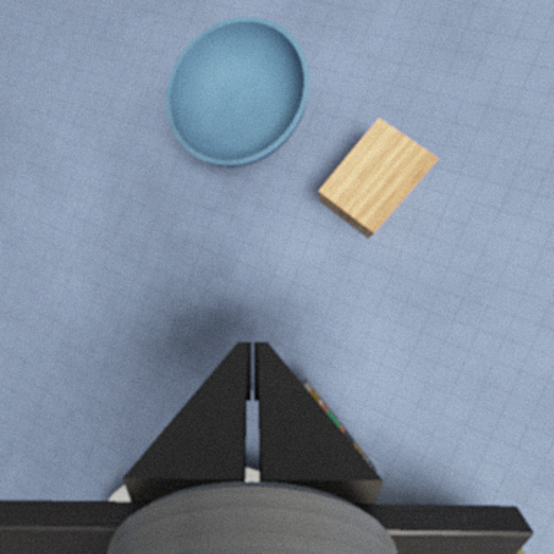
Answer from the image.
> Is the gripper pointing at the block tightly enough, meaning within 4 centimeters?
no
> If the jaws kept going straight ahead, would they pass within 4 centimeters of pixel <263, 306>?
yes
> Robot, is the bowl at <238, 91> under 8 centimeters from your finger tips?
no
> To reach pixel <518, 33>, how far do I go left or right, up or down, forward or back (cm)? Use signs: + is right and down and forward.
[15.2, -12.7, 12.5]
